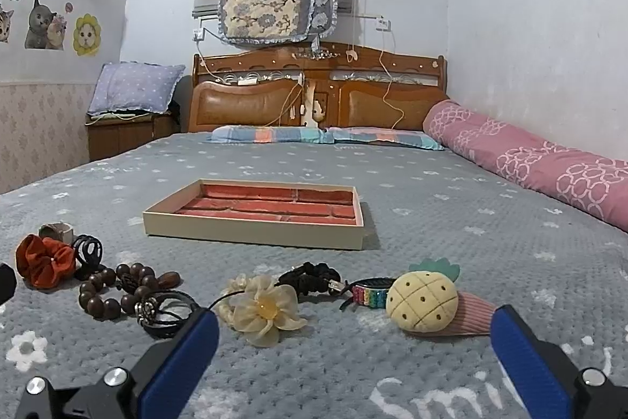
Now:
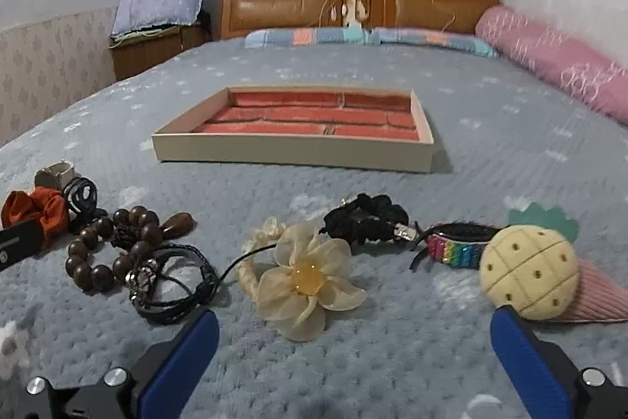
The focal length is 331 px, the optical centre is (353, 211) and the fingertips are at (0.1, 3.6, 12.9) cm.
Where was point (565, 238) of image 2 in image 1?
[446, 276]
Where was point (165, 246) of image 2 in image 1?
[162, 291]
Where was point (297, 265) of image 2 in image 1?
[259, 300]
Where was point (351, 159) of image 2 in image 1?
[301, 240]
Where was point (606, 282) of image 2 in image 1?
[488, 306]
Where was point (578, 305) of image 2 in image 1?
[463, 322]
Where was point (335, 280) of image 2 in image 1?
[285, 311]
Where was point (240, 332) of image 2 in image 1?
[220, 342]
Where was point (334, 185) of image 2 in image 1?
[287, 259]
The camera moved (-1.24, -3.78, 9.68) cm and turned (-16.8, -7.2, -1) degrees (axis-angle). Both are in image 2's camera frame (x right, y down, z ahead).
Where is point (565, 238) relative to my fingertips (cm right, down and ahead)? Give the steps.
Match in image 1: (446, 276)
Lens distortion: too large to triangulate
Depth by eye: about 16.7 cm
Right of the camera: about 12.6 cm
Down from the camera: about 1.6 cm
From the fingertips = (right, down, depth) - fingertips = (12.6, 1.6, 16.7) - (0.1, 3.6, 12.9) = (12.5, -2.0, 3.8) cm
Between the fingers? no
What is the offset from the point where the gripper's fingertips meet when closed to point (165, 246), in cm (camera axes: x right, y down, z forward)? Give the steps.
Match in image 1: (162, 291)
Lens distortion: too large to triangulate
Depth by eye: about 21.9 cm
Right of the camera: about -14.1 cm
Down from the camera: about 2.6 cm
From the fingertips = (right, down, depth) - fingertips = (-14.1, 2.6, 21.9) - (0.1, 3.6, 12.9) = (-14.2, -1.0, 9.0) cm
Between the fingers? no
